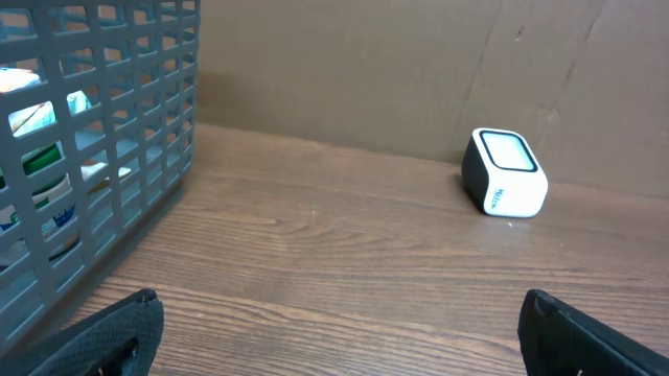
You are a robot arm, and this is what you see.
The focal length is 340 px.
[request] Pixel 240,184 vs pixel 202,334, which is nearer the lens?
[reply] pixel 202,334
[request] Pick the farther one: pixel 442,84 or pixel 95,177.
[reply] pixel 442,84
[request] Pixel 329,291 is how far from the camera?
[reply] 32.3 cm
[request] Could you figure out which of pixel 277,349 and pixel 458,189 is farther away?
[reply] pixel 458,189
